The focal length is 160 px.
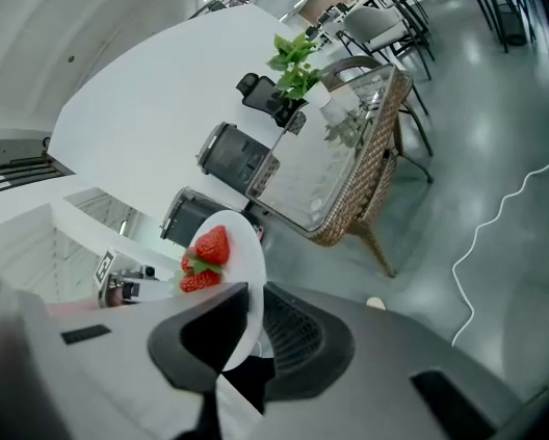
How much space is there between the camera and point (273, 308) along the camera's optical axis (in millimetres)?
95

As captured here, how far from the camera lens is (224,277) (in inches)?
5.22

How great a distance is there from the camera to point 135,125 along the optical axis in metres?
1.406

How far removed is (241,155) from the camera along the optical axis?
1491 millimetres

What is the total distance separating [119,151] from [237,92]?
1.854 meters

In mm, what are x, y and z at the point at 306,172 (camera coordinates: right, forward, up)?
(104, 494, 154)

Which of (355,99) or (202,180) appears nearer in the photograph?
(355,99)

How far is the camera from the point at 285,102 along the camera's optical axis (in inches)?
65.81

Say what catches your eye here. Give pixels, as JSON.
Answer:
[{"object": "plate", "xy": [237, 258]}]

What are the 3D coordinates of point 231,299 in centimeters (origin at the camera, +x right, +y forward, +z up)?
(-2.5, 8.7, -4.8)

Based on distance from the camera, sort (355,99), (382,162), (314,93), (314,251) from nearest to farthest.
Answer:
1. (355,99)
2. (314,93)
3. (382,162)
4. (314,251)

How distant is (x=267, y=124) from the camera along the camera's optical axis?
6.272ft

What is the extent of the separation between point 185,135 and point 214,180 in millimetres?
722

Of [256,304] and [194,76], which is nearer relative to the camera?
[256,304]

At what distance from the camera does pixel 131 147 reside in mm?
1496

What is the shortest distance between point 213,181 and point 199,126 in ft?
2.520

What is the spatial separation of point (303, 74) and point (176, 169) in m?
1.973

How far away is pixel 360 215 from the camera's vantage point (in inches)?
23.55
